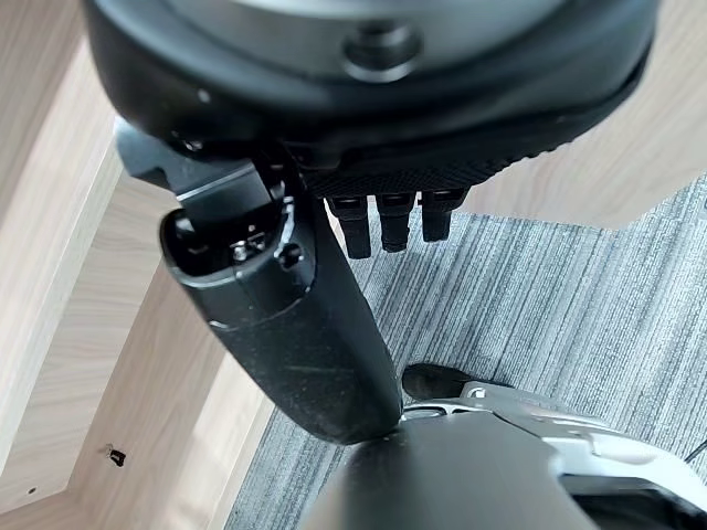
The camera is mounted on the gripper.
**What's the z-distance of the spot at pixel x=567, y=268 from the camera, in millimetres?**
558 millimetres.

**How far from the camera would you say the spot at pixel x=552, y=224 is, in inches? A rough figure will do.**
22 inches.

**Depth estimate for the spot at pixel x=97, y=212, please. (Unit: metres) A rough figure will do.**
0.26 metres.

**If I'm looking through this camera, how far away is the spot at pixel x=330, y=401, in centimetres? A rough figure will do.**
9 centimetres.

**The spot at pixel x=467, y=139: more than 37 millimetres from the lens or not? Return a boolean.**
True

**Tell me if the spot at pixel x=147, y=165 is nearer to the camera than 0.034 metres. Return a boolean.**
False

